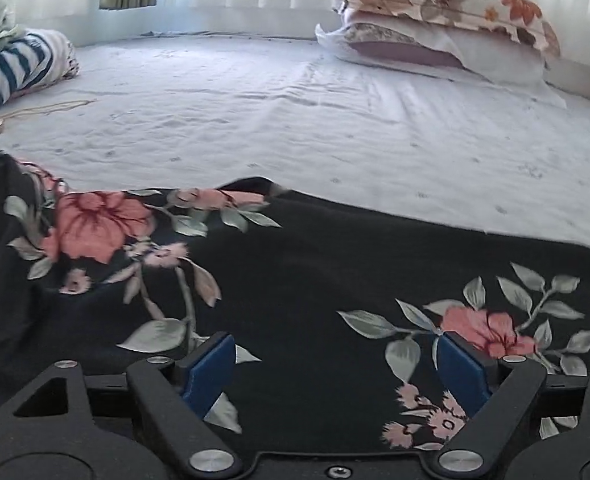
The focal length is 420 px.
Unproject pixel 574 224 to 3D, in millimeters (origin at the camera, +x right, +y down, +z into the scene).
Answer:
(289, -15, 374)

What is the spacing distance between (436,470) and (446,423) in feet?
0.462

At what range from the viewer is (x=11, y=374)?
0.176 m

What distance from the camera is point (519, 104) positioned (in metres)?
0.950

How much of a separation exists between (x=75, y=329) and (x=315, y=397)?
128 mm

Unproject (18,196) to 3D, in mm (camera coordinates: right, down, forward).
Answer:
(-210, -31, 270)

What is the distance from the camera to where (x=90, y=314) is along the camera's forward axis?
0.206 meters

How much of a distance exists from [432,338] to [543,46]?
1.223 m

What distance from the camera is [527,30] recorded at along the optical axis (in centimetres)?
103.2

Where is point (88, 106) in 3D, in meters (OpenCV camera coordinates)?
(-0.348, -0.217, 0.624)

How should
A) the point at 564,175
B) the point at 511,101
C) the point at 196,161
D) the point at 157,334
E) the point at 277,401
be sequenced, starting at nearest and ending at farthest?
1. the point at 277,401
2. the point at 157,334
3. the point at 196,161
4. the point at 564,175
5. the point at 511,101

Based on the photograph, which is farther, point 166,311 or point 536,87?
point 536,87

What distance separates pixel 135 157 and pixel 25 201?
0.176m

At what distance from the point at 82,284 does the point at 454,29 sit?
1.225 metres

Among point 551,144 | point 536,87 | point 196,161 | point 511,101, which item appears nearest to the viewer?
point 196,161

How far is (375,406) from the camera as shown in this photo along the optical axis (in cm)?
18.7

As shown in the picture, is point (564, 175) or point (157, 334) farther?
point (564, 175)

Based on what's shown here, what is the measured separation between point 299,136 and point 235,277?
1.020 feet

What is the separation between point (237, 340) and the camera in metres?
0.216

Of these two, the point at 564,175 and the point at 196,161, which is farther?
the point at 564,175

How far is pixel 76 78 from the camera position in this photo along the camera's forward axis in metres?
0.859

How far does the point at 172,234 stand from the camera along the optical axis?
269mm

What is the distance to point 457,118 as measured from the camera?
0.712 metres
